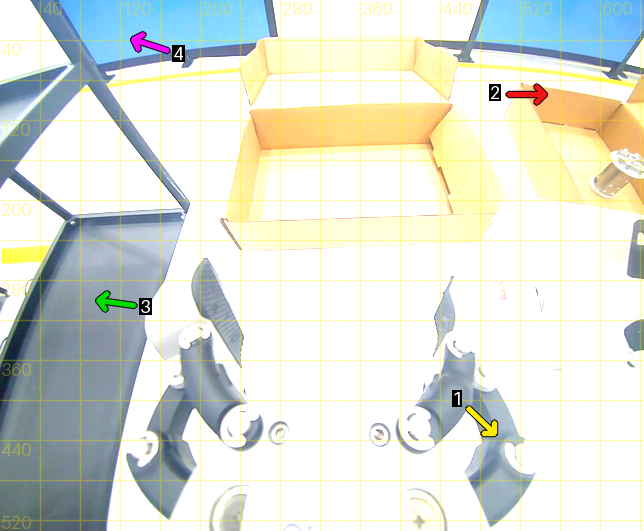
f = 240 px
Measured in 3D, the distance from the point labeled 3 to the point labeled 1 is 58.6 centimeters.
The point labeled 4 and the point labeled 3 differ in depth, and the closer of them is the point labeled 3.
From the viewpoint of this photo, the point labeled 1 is 6.8 centimeters away.
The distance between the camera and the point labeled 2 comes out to 38.2 centimeters.
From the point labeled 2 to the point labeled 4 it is 220.5 centimeters.
